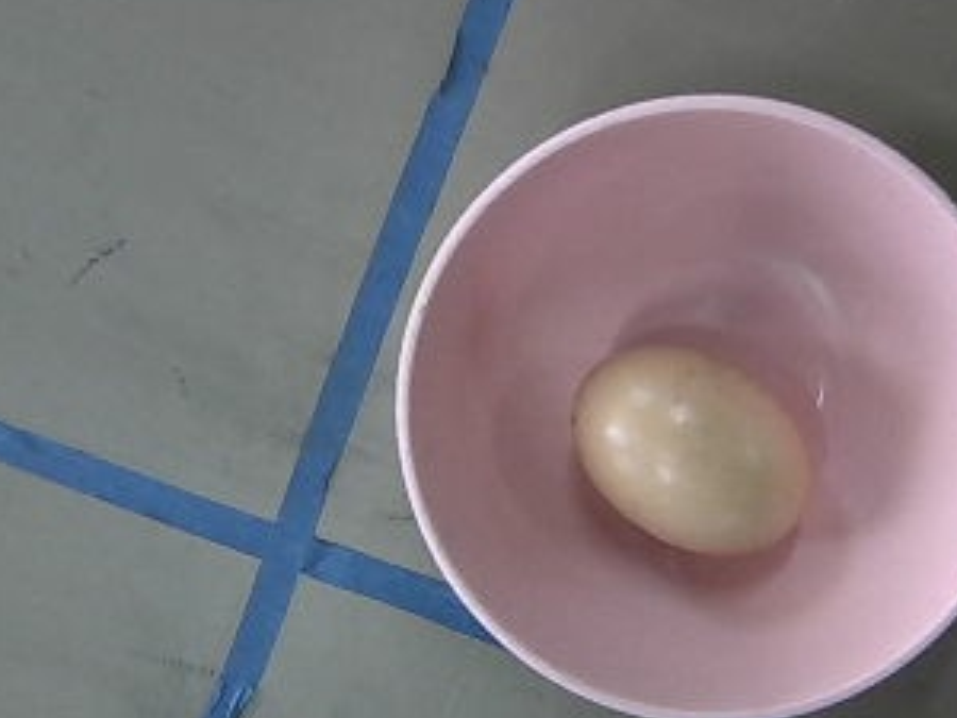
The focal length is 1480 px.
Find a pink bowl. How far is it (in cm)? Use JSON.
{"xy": [760, 234], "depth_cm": 35.3}
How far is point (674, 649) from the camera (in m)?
0.335
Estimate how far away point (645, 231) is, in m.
0.354
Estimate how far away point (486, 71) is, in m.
0.364
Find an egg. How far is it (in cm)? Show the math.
Location: (684, 441)
Edge pixels: (603, 362), (779, 538)
Span in the image = √((779 − 603)² + (538 − 362)²) = 249 px
Actual span ≈ 5.7 cm
Depth = focal length × actual span / span in the image = 1480 × 5.7 / 249 = 33.9 cm
